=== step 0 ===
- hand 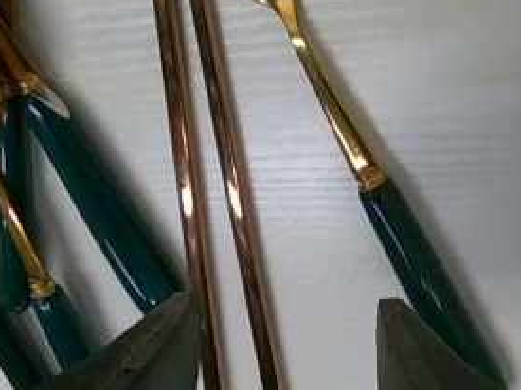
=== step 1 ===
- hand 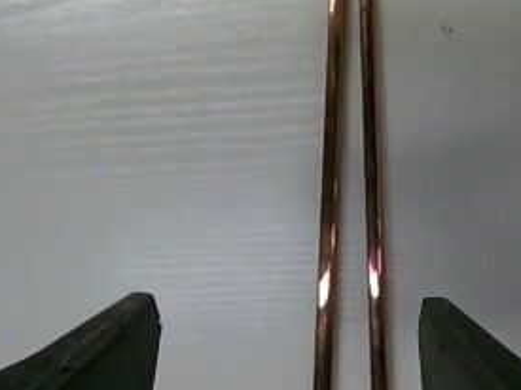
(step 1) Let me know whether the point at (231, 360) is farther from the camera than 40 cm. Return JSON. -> {"estimate": false}
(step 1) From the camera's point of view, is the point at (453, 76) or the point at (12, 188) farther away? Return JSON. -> {"estimate": "point at (12, 188)"}
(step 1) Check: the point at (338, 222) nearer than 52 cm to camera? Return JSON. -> {"estimate": true}
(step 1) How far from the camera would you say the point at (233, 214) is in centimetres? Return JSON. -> {"estimate_cm": 22.9}
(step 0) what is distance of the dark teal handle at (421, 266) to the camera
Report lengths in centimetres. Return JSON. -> {"estimate_cm": 20.2}
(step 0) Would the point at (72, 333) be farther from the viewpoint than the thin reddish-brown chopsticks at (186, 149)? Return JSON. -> {"estimate": true}
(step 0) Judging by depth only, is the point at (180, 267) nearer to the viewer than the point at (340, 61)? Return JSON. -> {"estimate": false}
